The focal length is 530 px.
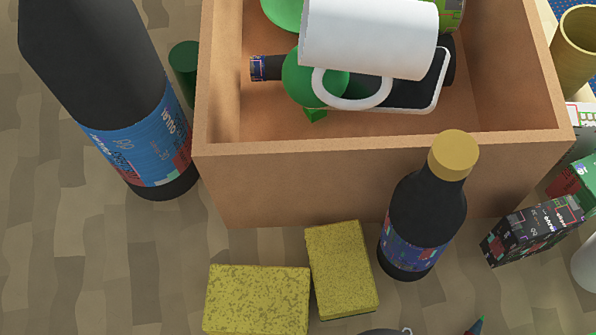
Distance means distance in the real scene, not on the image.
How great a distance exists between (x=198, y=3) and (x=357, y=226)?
15.12 inches

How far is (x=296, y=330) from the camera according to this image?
1.563 feet

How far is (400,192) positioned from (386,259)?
11.9 cm

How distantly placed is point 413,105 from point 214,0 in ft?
0.68

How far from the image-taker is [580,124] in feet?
1.65

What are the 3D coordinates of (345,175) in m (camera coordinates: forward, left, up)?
(0.450, -0.041, -0.007)

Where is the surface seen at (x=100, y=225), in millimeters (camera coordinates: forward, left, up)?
(572, 212, -62)

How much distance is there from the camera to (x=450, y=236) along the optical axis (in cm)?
41.2

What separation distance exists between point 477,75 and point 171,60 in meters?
0.34

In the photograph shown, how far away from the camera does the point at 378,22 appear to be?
0.43 metres

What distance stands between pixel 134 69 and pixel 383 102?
0.23 m

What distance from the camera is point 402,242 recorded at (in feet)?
1.43

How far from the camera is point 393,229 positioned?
0.43m

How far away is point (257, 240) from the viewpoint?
556 millimetres

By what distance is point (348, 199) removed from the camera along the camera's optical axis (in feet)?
1.64

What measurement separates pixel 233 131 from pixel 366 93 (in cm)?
14.9

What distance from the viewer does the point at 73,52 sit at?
36.3cm

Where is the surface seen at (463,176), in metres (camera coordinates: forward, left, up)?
(0.340, -0.108, -0.006)
